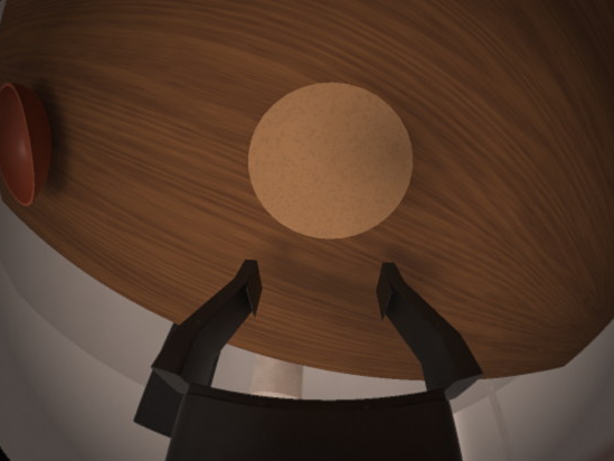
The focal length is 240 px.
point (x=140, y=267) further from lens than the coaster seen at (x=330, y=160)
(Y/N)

Y

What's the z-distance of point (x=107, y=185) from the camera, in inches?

Approx. 6.1 inches

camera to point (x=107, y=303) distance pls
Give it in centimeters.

Approx. 143.8 centimeters

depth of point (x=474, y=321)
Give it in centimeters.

Approx. 23.0 centimeters

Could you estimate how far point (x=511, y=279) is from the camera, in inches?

Approx. 7.5 inches

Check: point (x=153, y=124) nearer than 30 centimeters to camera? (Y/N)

Y

